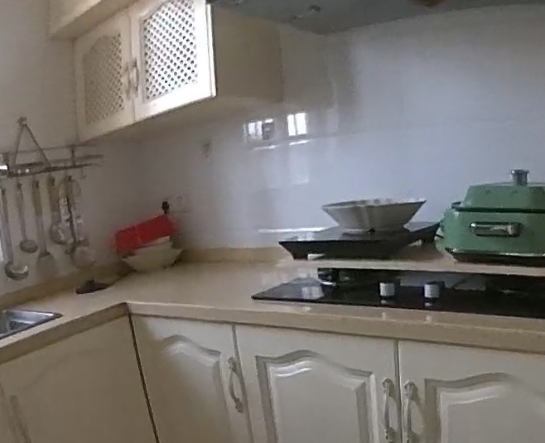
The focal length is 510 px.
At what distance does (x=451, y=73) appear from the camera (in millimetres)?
1303

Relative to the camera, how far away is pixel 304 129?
1.620 metres

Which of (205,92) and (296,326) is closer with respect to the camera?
(296,326)

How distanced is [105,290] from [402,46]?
45.47 inches

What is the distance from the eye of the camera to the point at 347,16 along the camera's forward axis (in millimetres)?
1374

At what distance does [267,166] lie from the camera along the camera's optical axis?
172.4 centimetres

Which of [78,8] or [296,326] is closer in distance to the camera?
[296,326]

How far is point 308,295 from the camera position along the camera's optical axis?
43.33 inches

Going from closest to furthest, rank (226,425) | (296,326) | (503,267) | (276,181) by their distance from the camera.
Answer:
(503,267)
(296,326)
(226,425)
(276,181)

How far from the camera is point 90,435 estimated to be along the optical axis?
121.7 cm

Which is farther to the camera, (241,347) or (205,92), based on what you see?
(205,92)

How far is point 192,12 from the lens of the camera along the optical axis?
4.737 ft

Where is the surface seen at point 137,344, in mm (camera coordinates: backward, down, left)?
(-1353, 322, 378)

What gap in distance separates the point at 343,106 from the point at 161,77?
0.568 meters

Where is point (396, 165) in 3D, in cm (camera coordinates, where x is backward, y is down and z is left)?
(-143.5, -16.8, -34.6)

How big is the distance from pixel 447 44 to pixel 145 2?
3.145 feet

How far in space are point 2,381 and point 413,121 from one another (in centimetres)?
125.3

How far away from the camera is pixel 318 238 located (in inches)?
43.31

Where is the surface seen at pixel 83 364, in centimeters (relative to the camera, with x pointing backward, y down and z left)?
(-122.7, 34.3, 50.0)

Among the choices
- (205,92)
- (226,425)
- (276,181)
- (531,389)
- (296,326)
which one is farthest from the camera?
(276,181)

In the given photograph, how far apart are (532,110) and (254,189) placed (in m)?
0.946

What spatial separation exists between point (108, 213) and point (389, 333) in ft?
4.591

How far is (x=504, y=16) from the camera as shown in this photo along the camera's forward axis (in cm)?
119.6
